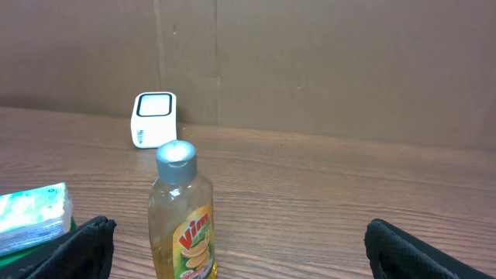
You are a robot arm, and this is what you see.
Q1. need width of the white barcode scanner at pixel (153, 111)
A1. The white barcode scanner at pixel (153, 111): about 8.8 cm.

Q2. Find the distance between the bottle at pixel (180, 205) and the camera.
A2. Around 19.8 cm.

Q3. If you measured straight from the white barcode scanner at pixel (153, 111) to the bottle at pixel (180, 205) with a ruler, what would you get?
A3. ~38.3 cm

